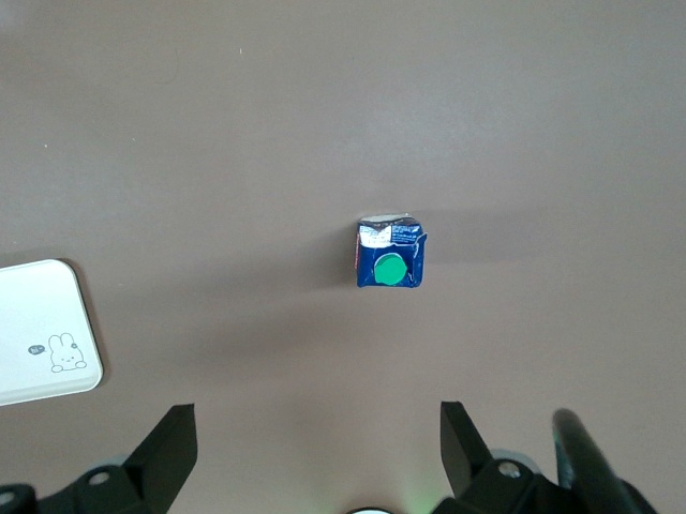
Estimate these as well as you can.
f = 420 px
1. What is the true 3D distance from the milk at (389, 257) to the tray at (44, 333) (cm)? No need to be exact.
Just about 59 centimetres.
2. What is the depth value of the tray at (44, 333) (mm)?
Roughly 655 millimetres.
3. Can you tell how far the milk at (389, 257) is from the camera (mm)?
Its depth is about 423 millimetres.
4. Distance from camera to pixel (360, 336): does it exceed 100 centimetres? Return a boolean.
false
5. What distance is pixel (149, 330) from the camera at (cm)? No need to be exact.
Roughly 66 centimetres.
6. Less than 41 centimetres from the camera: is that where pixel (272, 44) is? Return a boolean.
false
